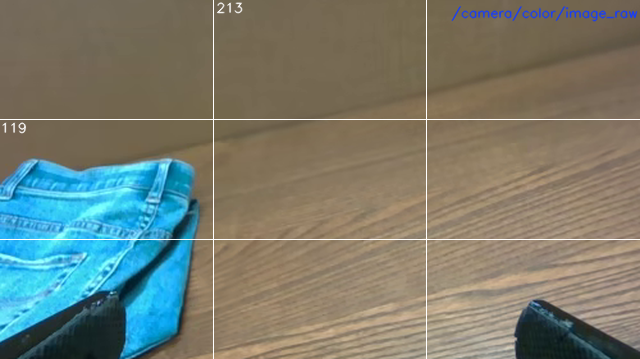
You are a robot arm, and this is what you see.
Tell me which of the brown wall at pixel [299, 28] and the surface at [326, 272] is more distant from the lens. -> brown wall at pixel [299, 28]
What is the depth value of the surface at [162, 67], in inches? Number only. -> 21.6
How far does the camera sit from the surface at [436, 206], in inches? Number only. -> 15.5
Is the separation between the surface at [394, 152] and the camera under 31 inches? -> Yep
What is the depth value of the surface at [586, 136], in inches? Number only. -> 17.7
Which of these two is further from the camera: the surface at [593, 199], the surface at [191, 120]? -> surface at [191, 120]
